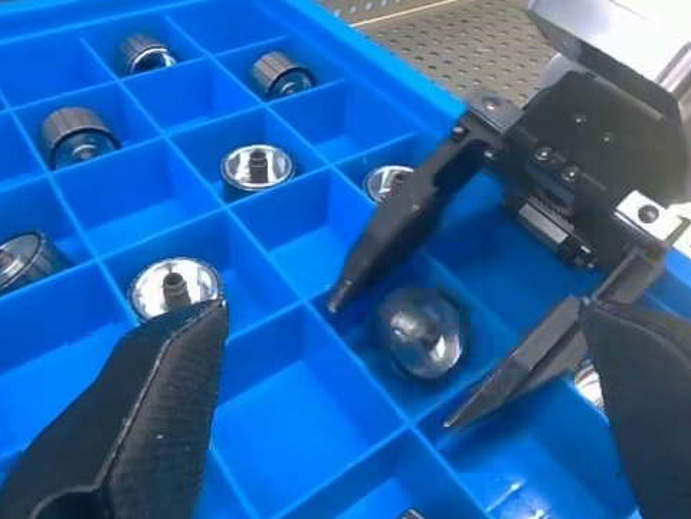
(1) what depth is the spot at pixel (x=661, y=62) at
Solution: approximately 11.6 cm
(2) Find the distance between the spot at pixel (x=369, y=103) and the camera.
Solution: approximately 29.1 cm
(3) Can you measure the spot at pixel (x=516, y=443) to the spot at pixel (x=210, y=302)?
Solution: approximately 14.2 cm
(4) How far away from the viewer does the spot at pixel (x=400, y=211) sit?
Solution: approximately 20.0 cm
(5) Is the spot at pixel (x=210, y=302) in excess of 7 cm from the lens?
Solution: yes
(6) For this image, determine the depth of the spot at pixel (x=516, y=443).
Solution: approximately 19.8 cm
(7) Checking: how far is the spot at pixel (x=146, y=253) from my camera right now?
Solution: approximately 21.3 cm
